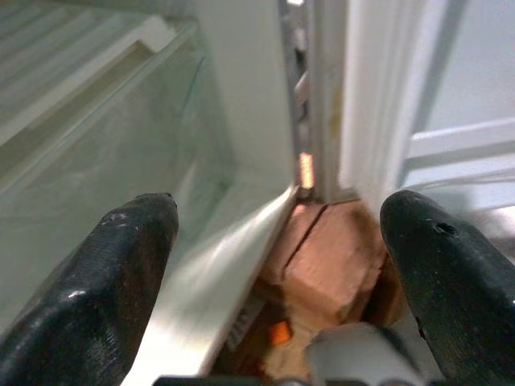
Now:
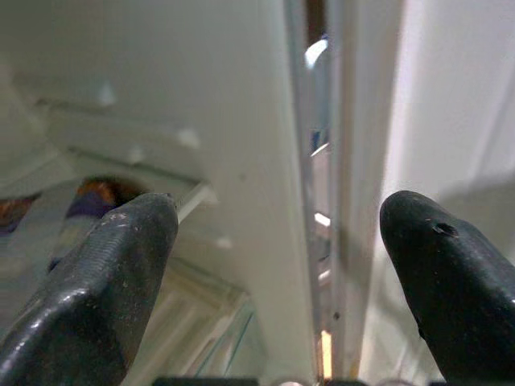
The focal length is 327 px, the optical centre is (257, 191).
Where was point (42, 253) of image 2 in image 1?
out of view
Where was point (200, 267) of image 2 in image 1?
out of view
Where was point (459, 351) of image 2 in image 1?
on the gripper
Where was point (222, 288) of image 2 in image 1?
out of view
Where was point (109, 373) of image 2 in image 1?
on the gripper
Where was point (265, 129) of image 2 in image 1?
out of view
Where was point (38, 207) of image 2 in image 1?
out of view
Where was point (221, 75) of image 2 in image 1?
out of view
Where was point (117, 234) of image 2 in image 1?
on the gripper
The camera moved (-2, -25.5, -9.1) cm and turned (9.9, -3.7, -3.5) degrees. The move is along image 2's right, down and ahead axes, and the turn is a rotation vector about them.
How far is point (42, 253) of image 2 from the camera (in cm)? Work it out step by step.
Match in image 1: out of view, so can't triangulate
Estimated depth ≈ 20.9 cm
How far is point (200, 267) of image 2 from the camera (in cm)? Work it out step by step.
Match in image 1: out of view, so can't triangulate
Estimated depth ≈ 41.1 cm
